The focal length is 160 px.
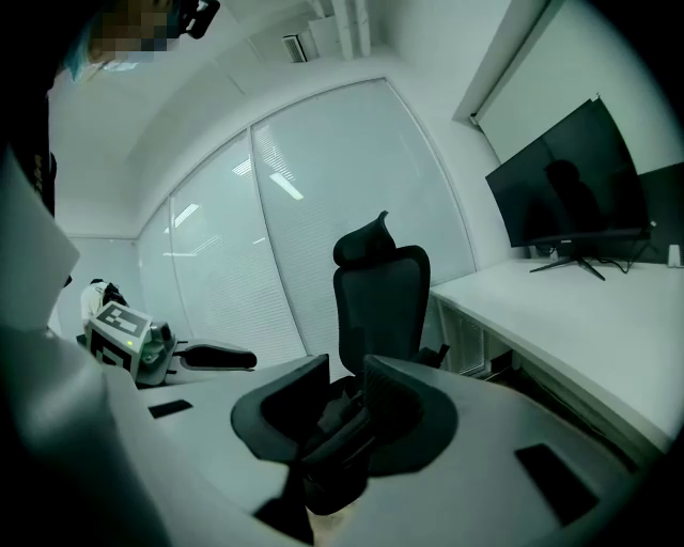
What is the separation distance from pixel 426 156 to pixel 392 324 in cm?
106.7

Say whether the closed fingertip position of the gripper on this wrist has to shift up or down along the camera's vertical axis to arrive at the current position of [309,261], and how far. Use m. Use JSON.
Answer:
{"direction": "up", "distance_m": 0.136}

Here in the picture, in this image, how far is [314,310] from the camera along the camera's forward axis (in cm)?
99.2

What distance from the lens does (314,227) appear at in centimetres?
96.1

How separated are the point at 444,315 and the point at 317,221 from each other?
0.91 m

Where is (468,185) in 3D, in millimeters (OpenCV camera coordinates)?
(799, -574, 806)

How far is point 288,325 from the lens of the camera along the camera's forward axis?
3.343ft

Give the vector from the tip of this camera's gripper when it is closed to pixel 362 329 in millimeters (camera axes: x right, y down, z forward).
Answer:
(89, 185, 570)

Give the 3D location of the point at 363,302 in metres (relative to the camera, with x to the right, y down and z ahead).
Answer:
(0.087, 0.122, 0.691)

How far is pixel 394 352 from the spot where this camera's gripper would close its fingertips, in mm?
503

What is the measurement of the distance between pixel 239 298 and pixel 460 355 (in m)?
1.56

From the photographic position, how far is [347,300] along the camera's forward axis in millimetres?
796

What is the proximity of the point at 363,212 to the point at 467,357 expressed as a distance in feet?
3.82

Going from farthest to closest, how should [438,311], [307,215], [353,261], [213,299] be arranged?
1. [213,299]
2. [307,215]
3. [438,311]
4. [353,261]

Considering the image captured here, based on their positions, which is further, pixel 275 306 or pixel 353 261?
pixel 275 306

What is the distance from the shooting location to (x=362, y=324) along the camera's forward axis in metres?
0.68

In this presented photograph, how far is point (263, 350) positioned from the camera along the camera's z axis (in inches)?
41.58

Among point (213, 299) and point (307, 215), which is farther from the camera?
point (213, 299)

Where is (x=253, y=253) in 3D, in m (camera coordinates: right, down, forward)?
(-0.617, -0.145, 1.020)

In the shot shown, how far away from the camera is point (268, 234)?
39.43 inches

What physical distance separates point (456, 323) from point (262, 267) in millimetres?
1266

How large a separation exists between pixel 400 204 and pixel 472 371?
1.22m

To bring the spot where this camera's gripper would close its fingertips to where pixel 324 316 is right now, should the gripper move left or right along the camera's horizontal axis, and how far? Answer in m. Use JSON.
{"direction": "left", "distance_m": 0.115}

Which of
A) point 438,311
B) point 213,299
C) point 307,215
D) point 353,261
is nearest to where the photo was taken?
point 353,261

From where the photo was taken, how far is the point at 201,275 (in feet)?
3.59

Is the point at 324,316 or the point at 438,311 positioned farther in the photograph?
the point at 324,316

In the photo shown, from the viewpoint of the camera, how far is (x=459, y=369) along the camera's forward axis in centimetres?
86.1
